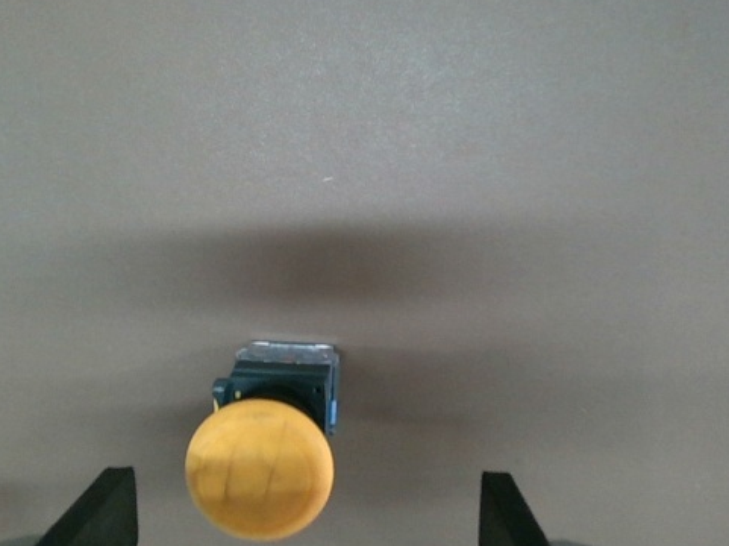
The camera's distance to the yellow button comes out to 15.1 cm.
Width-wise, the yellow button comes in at 3.8 cm.
